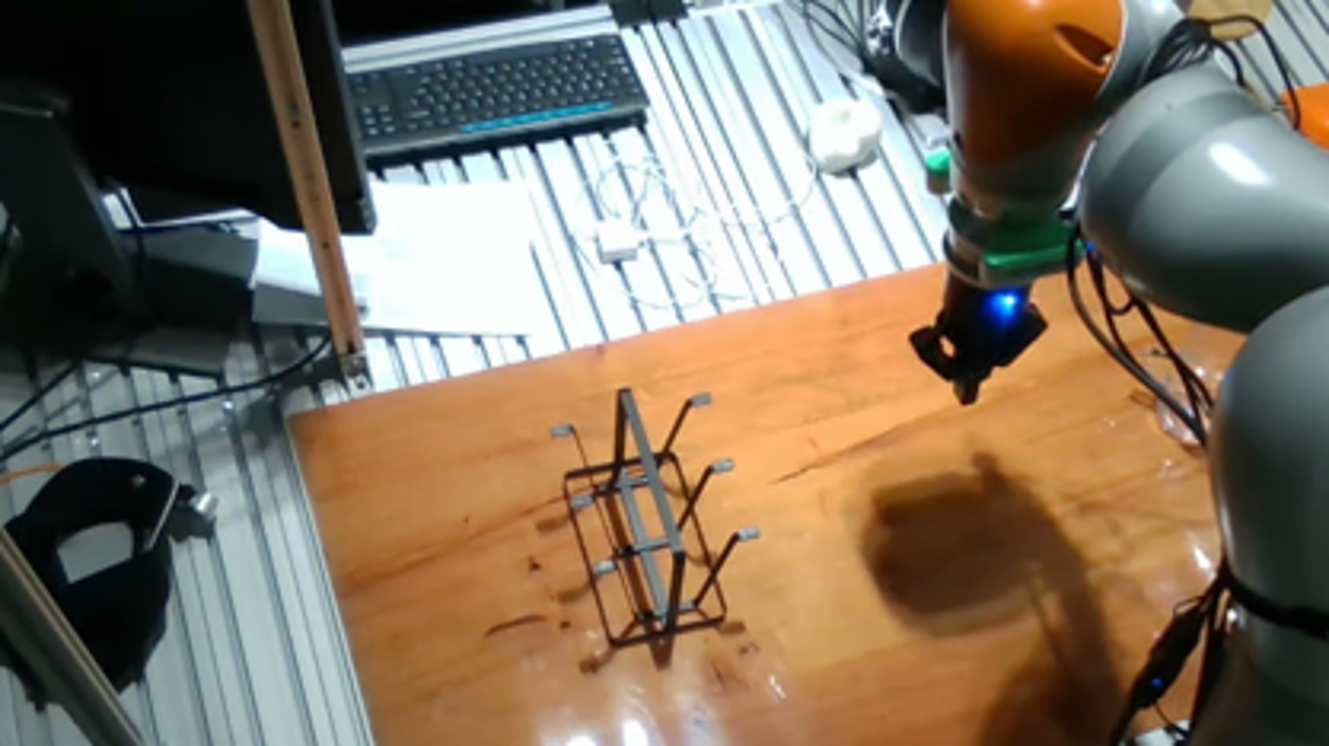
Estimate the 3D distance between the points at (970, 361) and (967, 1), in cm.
35.3
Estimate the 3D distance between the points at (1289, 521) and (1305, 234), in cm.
18.7
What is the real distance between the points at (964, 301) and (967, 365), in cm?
8.9
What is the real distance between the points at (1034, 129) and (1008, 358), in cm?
29.7
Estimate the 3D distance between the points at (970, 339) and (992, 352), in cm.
3.6
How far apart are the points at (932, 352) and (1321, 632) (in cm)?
51.3
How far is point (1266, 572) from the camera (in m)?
0.828
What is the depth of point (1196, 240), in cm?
87.2
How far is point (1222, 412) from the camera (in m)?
0.801
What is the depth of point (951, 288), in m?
1.230
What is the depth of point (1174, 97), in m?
0.900
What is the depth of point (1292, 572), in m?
0.811
